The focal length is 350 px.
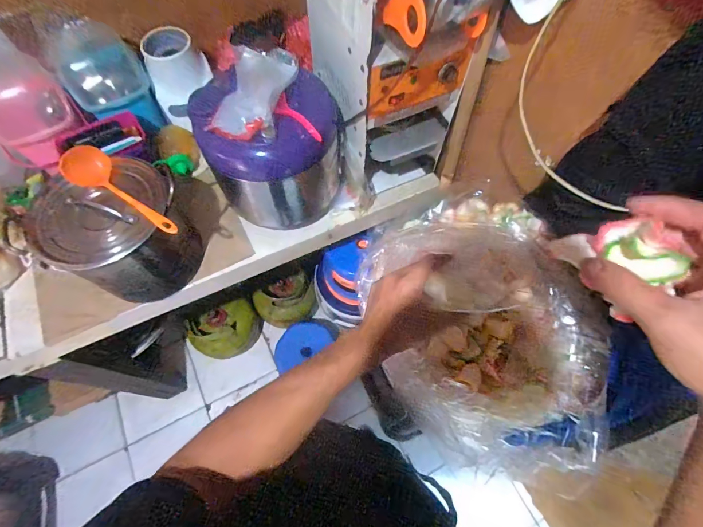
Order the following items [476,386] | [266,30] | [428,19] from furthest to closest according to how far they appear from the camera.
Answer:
1. [266,30]
2. [476,386]
3. [428,19]

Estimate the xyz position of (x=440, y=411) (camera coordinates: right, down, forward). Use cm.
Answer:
(12.6, 20.8, 49.0)

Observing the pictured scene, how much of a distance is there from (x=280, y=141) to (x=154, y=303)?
1.536ft

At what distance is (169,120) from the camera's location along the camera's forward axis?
2.853 ft

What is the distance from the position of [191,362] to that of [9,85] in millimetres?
981

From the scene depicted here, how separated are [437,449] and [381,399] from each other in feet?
0.326

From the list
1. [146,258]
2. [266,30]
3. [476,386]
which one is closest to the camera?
[476,386]

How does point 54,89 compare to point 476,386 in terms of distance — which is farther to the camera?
point 54,89

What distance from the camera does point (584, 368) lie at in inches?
18.51

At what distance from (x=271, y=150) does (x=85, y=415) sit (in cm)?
129.7

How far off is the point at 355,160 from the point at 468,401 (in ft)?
1.676

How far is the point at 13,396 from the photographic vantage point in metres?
1.123

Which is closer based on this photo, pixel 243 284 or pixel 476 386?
pixel 476 386

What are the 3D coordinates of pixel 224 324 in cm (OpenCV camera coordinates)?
(-45.8, 22.1, 125.7)

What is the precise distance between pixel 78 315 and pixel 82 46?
576 millimetres

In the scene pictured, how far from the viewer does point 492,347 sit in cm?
59.5

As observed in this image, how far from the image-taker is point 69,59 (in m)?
0.736

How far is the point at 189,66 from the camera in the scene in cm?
83.8

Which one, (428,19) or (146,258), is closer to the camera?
(428,19)

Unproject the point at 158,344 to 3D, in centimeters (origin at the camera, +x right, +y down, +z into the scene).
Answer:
(-74.1, 31.1, 133.4)

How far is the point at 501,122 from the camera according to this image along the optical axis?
676mm

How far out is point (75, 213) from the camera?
625mm

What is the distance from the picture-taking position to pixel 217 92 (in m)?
0.601
